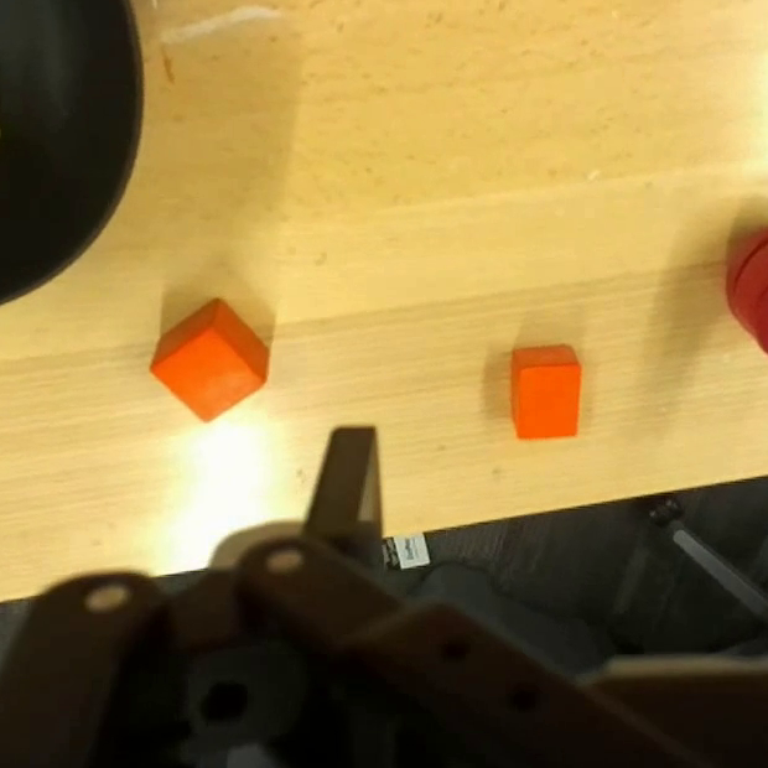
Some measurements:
Which way should the wrist camera pan, right or left, to push the orange block at pixel column 211, row 356 out of the image soonest? right
Starting at the middle of the photo, does the path to the orange block at pixel column 211, row 356 head away from or towards the left border? towards
